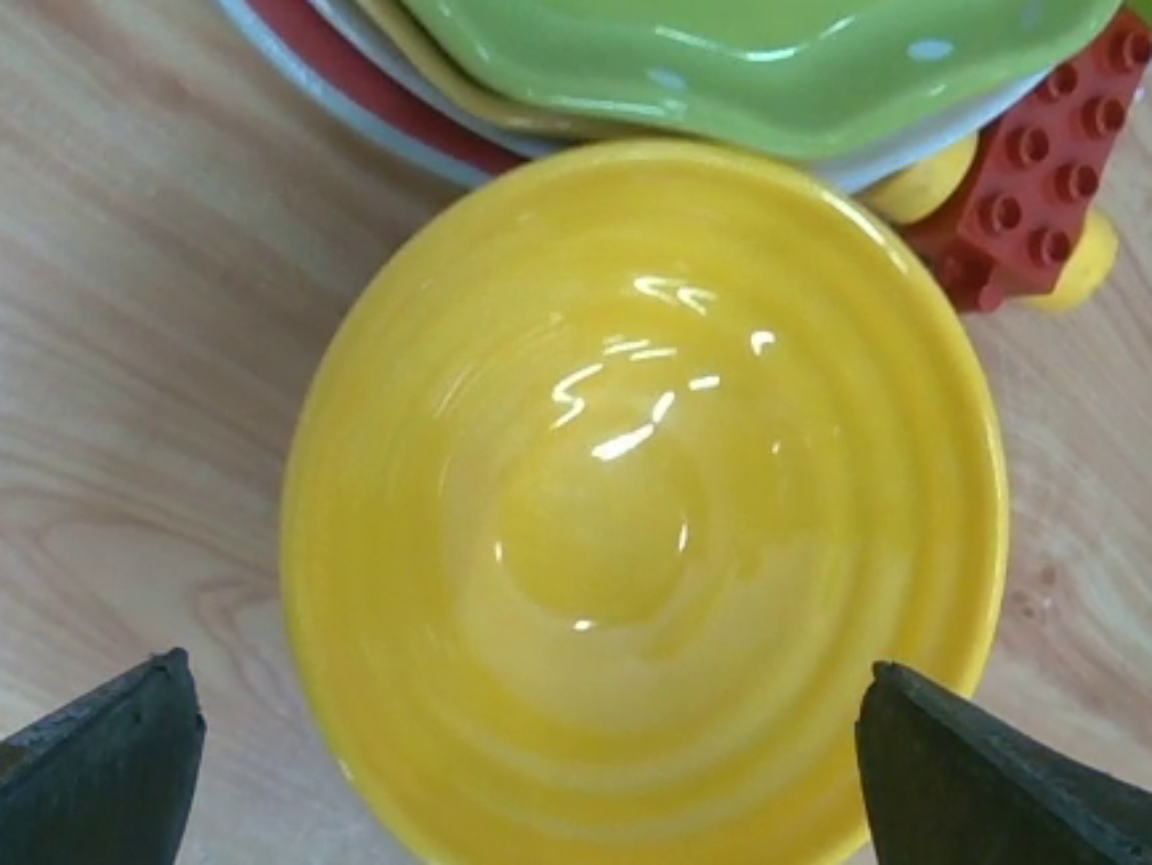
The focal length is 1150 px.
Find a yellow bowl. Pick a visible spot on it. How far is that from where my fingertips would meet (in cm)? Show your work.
Where the fingertips would meet: at (528, 686), depth: about 14.9 cm
Yellow bowl: at (638, 513), depth: about 20.7 cm
Forward = object depth - fingertip depth = 20.7 - 14.9 = 5.8 cm
Right of the fingertips: about 1.9 cm
Down from the fingertips: about -2.4 cm
Straight-line distance = sqrt(forward^2 + right^2 + down^2) = sqrt(5.8^2 + 1.9^2 + (-2.4)^2) = 6.6 cm
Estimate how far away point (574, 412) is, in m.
0.20
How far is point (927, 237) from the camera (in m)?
0.26
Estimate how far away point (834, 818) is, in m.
0.20
